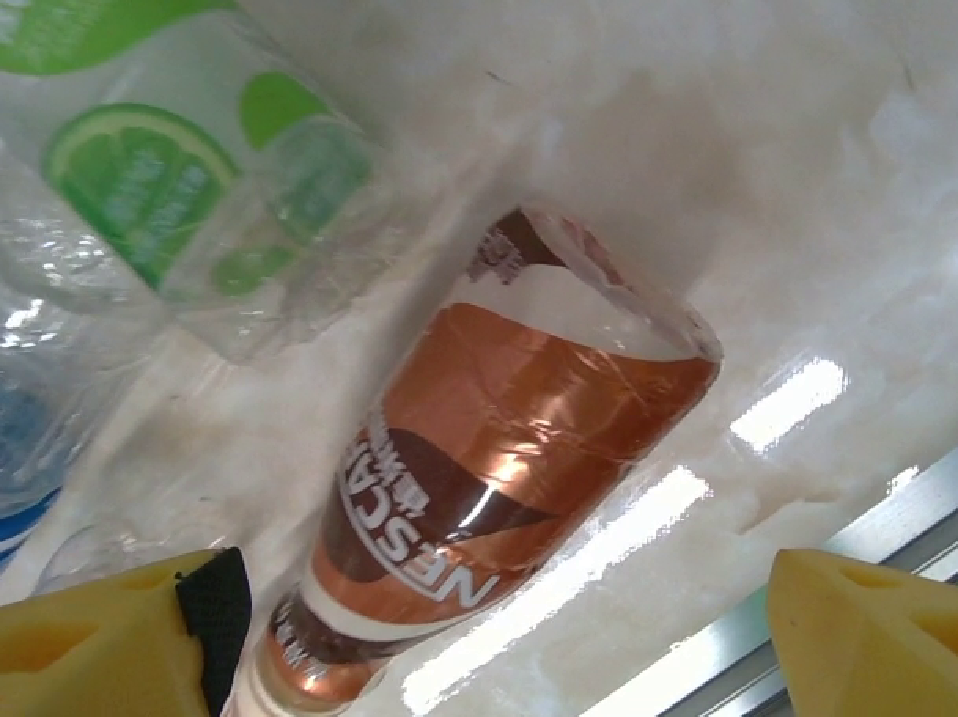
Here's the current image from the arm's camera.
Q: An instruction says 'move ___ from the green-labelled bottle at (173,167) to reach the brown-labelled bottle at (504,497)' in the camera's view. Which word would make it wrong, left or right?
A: left
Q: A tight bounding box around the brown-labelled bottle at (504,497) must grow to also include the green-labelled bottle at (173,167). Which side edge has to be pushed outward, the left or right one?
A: left
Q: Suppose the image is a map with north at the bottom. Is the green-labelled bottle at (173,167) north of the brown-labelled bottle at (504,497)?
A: no
